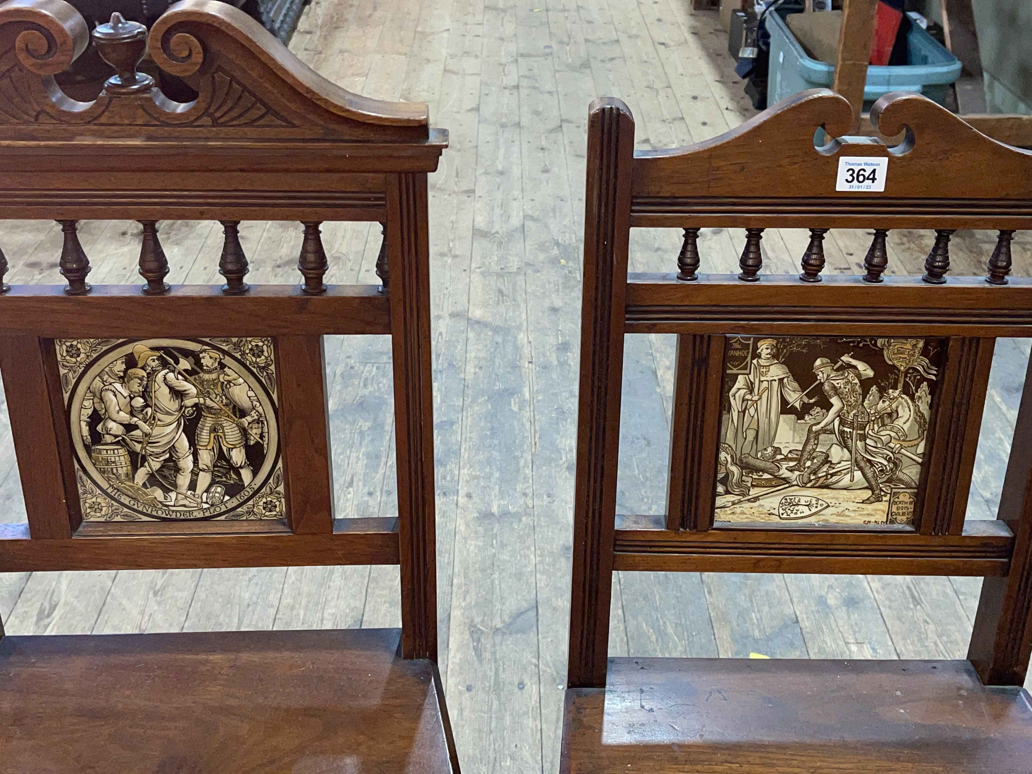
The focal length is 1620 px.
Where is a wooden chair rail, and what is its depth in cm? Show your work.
Pixel: (811, 549)
Edge pixels: (616, 546), (1009, 552)
Size in pixels = √((1009 − 616)² + (552 − 546)²) = 393 px
Real size ≈ 31.5 cm
Depth = focal length × real size / size in pixels = 1620 × 31.5 / 393 = 129.8 cm
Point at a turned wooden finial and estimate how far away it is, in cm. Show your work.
Pixel: (123, 55)
Edge pixels: (114, 12), (132, 93)
Size in pixels = √((132 − 114)² + (93 − 12)²) = 83 px
Real size ≈ 5.6 cm
Depth = focal length × real size / size in pixels = 1620 × 5.6 / 83 = 109.3 cm
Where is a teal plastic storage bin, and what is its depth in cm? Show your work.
Pixel: (878, 76)
Edge pixels: (771, 64), (959, 70)
Size in pixels = √((959 − 771)² + (70 − 64)²) = 188 px
Real size ≈ 38.9 cm
Depth = focal length × real size / size in pixels = 1620 × 38.9 / 188 = 335.2 cm
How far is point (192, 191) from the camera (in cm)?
116.1
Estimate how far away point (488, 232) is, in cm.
314.2
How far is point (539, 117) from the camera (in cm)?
389.3
